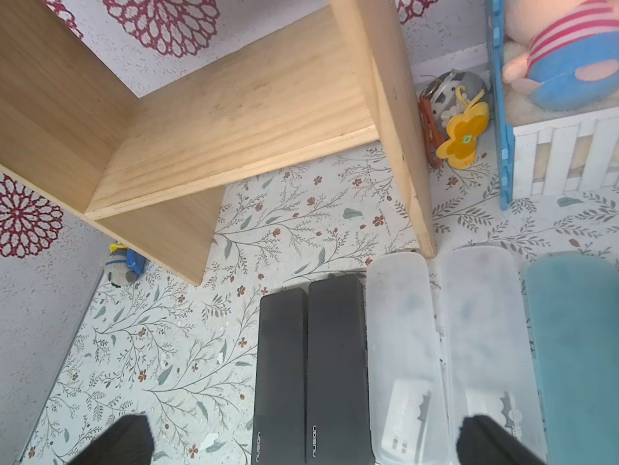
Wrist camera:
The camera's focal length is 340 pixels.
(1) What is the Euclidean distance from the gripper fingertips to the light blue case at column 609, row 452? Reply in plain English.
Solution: Roughly 31.5 cm.
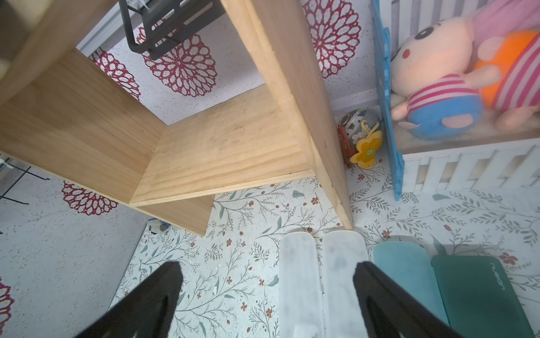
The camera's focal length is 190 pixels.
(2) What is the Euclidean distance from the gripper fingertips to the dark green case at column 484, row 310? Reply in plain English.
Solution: Roughly 33.0 cm.
